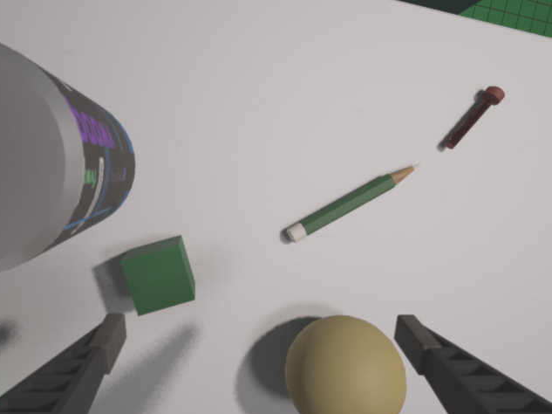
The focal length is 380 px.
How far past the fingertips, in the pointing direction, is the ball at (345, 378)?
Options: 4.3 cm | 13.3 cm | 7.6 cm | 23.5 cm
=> 4.3 cm
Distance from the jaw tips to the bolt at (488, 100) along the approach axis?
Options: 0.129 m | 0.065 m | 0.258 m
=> 0.129 m
